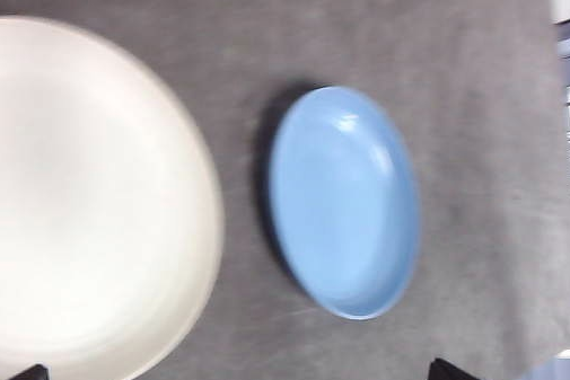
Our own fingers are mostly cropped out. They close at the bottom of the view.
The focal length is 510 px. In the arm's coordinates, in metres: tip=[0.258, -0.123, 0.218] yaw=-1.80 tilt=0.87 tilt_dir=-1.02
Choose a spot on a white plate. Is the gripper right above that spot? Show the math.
White plate: pixel (29, 195)
Where the gripper would land: (8, 370)
Gap right in the image ≈ 0.003 m
Gap up in the image ≈ 0.094 m
Image right, in the arm's axes = (cos(yaw), sin(yaw)) = (cos(-1.80), sin(-1.80)) = (-0.227, -0.974)
Image up, in the arm's axes = (-sin(yaw), cos(yaw)) = (0.974, -0.227)
Move = gap right × image right + gap up × image up = 0.003 × (-0.227, -0.974) + 0.094 × (0.974, -0.227) = (0.091, -0.024) m
Target = tip + move = (0.258, -0.123) + (0.091, -0.024) = (0.349, -0.147) m
Distance to move = √(0.091² + (-0.024)²) = 0.094 m
Lined up (within 0.02 m)? 0.094 ≥ 0.02, so no
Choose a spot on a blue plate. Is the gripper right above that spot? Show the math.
Blue plate: pixel (345, 203)
Where the gripper would land: (8, 370)
Gap right in the image ≈ 0.275 m
Gap up in the image ≈ 0.142 m
Image right, in the arm's axes = (cos(yaw), sin(yaw)) = (cos(-1.80), sin(-1.80)) = (-0.227, -0.974)
Image up, in the arm's axes = (-sin(yaw), cos(yaw)) = (0.974, -0.227)
Move = gap right × image right + gap up × image up = 0.275 × (-0.227, -0.974) + 0.142 × (0.974, -0.227) = (0.076, -0.300) m
Target = tip + move = (0.258, -0.123) + (0.076, -0.300) = (0.334, -0.423) m
Distance to move = √(0.076² + (-0.300)²) = 0.309 m
Lined up (within 0.02 m)? 0.309 ≥ 0.02, so no
